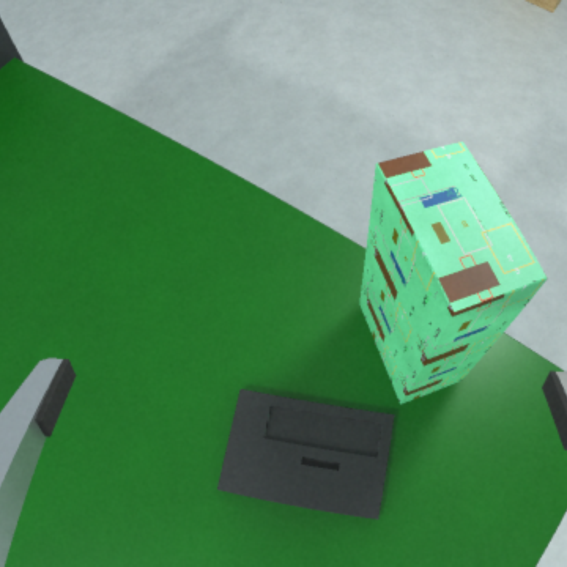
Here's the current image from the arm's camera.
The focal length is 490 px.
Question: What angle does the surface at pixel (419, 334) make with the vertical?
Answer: 0 degrees

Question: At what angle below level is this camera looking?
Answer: 63 degrees

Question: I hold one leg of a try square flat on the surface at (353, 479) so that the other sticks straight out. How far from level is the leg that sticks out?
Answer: 90 degrees

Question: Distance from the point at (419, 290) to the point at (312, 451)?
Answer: 0.189 m

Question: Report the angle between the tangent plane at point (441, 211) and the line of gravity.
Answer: 90 degrees

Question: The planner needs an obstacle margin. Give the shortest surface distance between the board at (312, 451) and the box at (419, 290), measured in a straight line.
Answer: 0.012 m

